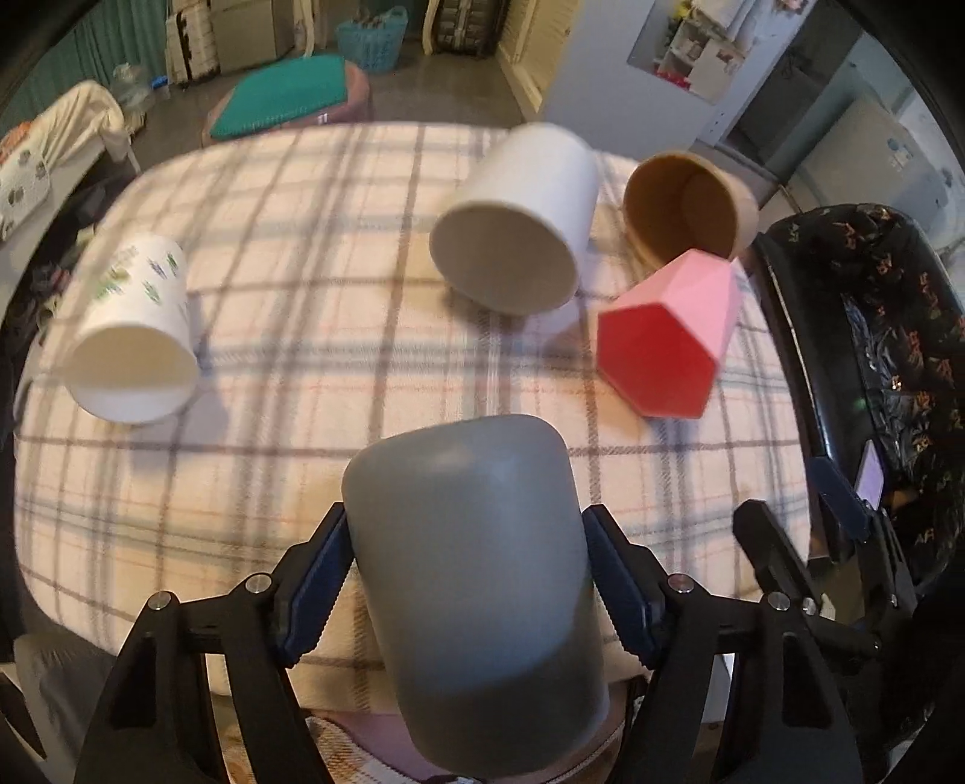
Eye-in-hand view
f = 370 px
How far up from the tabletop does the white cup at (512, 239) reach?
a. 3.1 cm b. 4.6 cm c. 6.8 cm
c
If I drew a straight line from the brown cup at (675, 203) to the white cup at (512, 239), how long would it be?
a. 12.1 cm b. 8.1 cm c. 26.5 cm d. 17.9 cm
d
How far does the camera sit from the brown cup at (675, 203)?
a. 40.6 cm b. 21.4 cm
b
